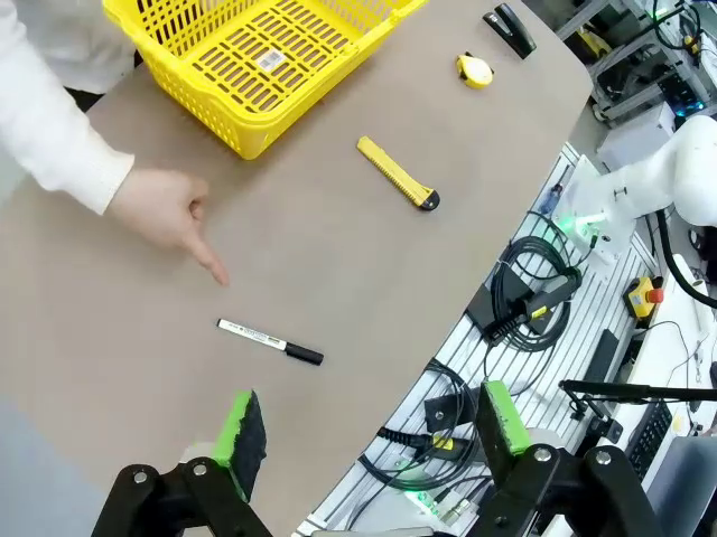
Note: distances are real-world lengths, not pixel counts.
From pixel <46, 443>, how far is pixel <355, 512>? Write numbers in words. forty-five centimetres
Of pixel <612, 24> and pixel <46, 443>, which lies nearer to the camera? pixel <46, 443>
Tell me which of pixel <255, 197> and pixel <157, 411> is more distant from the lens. pixel <255, 197>
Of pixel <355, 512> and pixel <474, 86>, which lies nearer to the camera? pixel <355, 512>
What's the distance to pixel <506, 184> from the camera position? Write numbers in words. sixty-five centimetres
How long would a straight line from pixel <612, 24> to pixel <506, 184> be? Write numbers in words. one hundred ninety centimetres
